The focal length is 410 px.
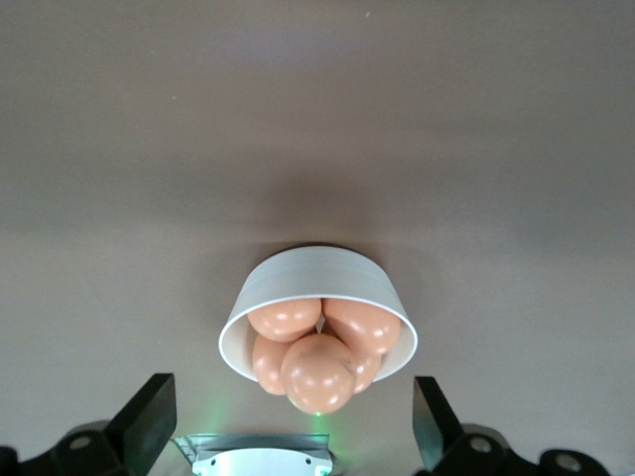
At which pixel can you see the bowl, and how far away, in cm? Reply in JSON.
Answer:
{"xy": [321, 273], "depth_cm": 21.4}

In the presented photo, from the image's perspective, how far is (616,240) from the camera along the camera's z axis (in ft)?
0.785

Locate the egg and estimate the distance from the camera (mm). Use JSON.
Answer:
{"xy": [318, 372], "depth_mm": 208}

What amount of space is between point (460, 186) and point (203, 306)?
0.188 metres

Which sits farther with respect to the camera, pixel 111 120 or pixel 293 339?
pixel 293 339

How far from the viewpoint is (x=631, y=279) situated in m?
0.269

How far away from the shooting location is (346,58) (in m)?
0.159

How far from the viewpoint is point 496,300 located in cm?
28.4

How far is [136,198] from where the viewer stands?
211mm

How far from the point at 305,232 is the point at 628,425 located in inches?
20.64

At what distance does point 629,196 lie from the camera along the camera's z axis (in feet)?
0.700

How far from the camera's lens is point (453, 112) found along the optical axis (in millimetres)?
177

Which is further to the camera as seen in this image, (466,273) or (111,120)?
(466,273)

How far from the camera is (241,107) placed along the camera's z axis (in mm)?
174

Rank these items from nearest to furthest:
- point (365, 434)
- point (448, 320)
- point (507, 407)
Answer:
point (448, 320) < point (507, 407) < point (365, 434)

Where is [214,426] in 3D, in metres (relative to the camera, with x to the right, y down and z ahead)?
(-0.118, 0.217, 0.465)

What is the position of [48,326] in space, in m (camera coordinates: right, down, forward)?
(-0.200, 0.066, 0.302)

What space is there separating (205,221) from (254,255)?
0.038m

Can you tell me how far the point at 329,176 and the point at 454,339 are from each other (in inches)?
7.75
